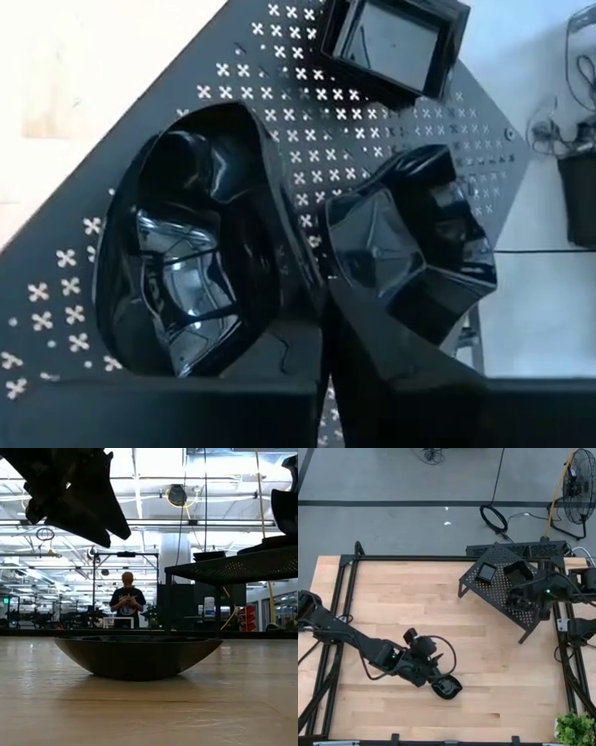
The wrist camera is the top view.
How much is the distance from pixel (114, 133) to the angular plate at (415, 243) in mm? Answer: About 168 millimeters
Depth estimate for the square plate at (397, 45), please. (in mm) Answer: About 213 millimeters
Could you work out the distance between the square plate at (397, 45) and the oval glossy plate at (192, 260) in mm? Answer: About 152 millimeters
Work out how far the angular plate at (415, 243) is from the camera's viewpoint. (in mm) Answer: About 235 millimeters
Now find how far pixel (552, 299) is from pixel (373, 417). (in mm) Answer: About 2328 millimeters
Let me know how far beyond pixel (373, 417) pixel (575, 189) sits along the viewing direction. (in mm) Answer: About 2040 millimeters
